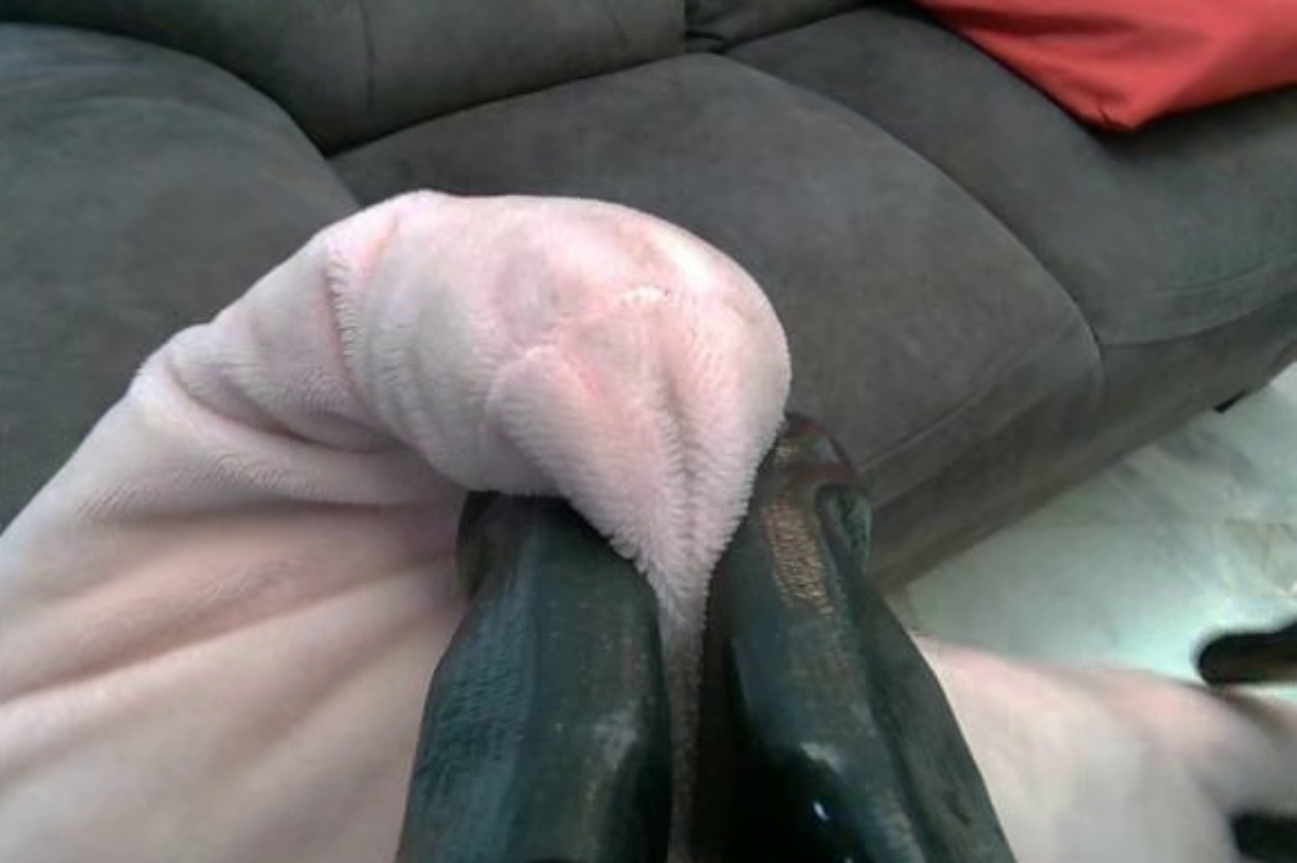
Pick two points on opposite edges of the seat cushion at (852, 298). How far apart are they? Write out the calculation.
Real size ~ 53.0 cm
Opposite edges: (512, 99), (1036, 406)
Apparent size = sqrt((1036 - 512)**2 + (406 - 99)**2) = 607 px
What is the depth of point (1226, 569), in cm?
103.4
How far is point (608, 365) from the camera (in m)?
0.067
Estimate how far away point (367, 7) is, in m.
0.787
